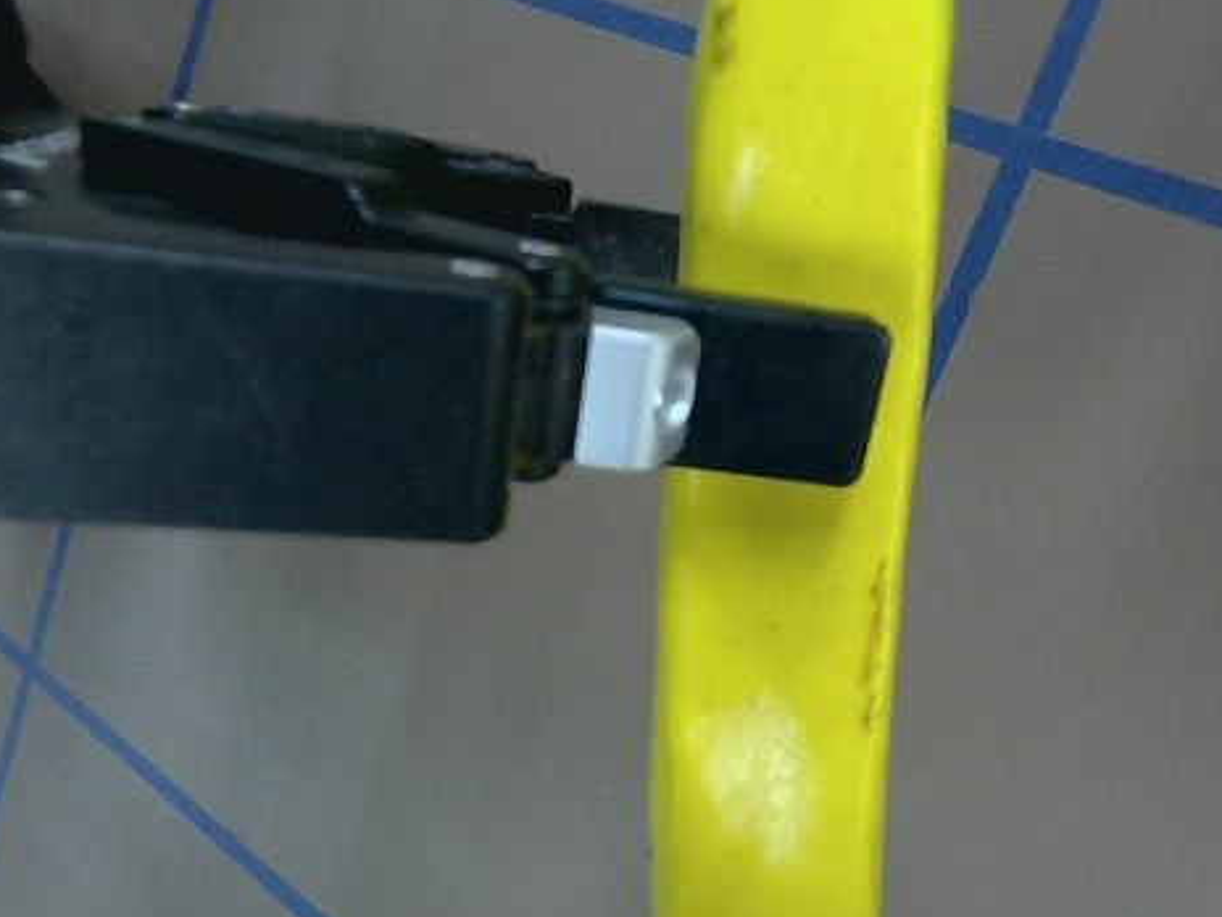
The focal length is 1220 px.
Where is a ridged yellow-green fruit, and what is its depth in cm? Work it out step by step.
Location: (825, 40)
Edges: (665, 556), (902, 572)
Span in pixels = √((902 - 665)² + (572 - 556)²) = 238 px
True span ≈ 2.9 cm
Distance from the camera = focal length × true span / span in pixels = 1220 × 2.9 / 238 = 14.9 cm
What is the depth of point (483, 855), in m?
0.493
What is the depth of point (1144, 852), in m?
0.361
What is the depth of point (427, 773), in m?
0.506
